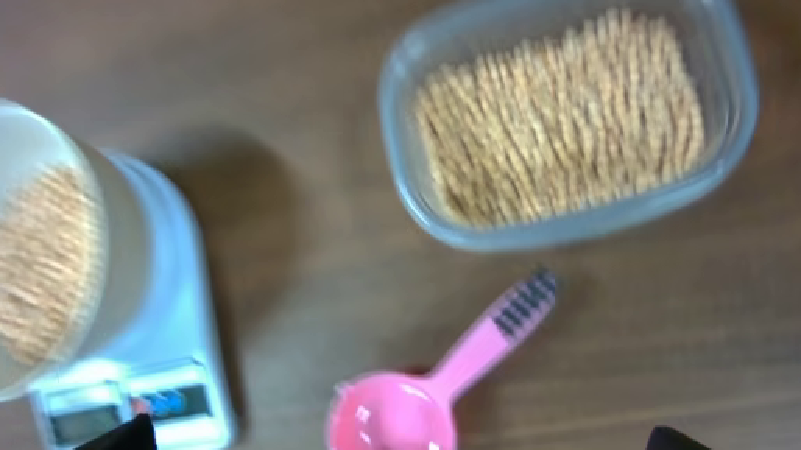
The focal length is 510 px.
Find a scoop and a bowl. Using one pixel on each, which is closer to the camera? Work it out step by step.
Scoop: pixel (393, 433), depth ≈ 29.8 cm
Bowl: pixel (510, 14), depth ≈ 24.5 cm
Comparison: 24.5 < 29.8
Answer: bowl
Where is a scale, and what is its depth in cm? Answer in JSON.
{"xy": [153, 374], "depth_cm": 34.2}
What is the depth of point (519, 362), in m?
0.299
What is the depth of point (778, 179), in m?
0.268
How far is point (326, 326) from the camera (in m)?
0.333
